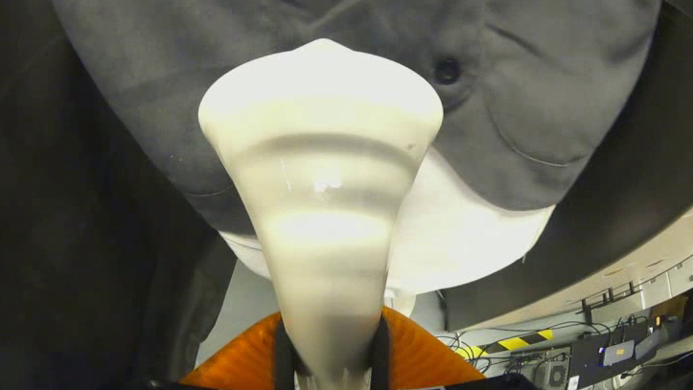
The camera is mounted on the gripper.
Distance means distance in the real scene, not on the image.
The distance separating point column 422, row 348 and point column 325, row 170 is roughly 8.6 cm.
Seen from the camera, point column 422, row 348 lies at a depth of 10.1 cm.
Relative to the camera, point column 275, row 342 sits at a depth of 10.6 cm.
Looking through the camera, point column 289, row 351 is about 10.3 cm away.
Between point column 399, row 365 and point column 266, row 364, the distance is 4.6 cm.
